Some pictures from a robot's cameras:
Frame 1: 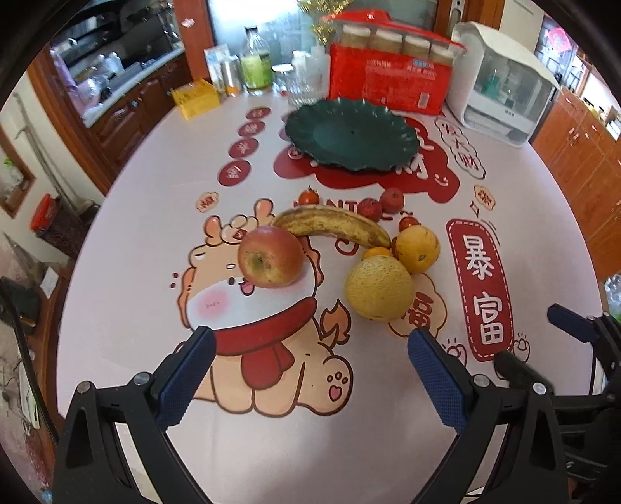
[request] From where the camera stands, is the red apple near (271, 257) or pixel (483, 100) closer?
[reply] the red apple near (271, 257)
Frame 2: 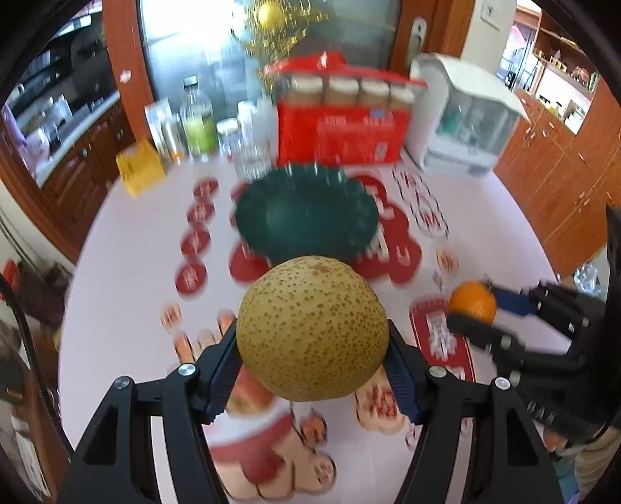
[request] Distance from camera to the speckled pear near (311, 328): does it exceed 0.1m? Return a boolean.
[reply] false
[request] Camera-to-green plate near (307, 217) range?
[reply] 0.395m
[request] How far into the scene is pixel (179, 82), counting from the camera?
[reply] 0.390m
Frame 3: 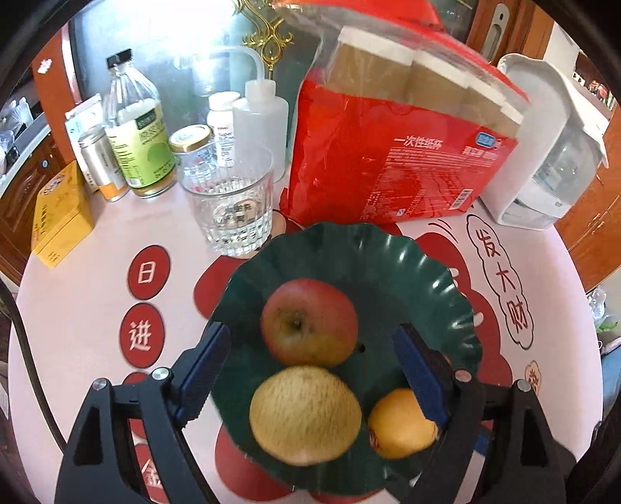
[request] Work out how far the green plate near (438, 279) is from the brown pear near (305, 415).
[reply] 0.182m
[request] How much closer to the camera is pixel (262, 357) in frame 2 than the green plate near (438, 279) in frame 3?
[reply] 0.135m
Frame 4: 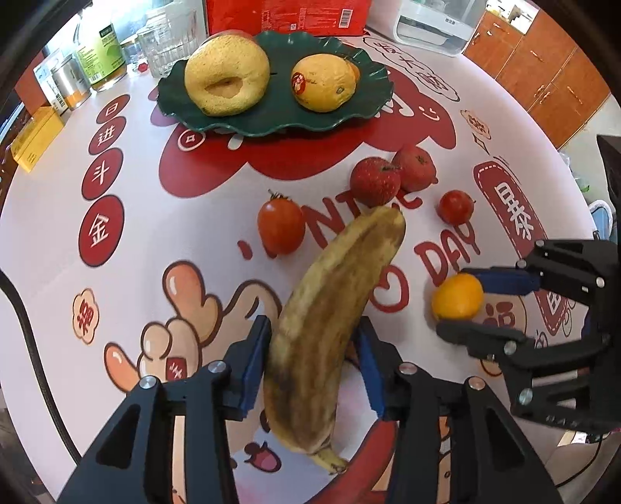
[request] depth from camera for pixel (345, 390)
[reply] 0.119m
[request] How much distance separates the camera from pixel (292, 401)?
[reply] 0.088m
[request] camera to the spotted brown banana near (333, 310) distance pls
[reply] 0.100m
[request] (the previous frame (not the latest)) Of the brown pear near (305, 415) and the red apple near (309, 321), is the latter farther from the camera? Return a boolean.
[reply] true
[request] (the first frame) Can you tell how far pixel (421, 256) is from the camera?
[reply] 0.234m
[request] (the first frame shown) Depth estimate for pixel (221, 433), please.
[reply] 0.194m
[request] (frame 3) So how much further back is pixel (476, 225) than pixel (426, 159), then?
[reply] 0.121m
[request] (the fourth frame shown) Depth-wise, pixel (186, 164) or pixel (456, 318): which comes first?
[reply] pixel (456, 318)
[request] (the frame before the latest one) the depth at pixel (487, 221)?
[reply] 0.308m
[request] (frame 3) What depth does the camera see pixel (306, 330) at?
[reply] 0.137m
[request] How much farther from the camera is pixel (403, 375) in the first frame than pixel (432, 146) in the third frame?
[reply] 0.054m
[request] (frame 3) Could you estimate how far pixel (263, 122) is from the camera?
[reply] 0.204m
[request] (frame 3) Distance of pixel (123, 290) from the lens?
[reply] 0.190m
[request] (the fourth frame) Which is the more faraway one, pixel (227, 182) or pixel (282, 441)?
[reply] pixel (227, 182)
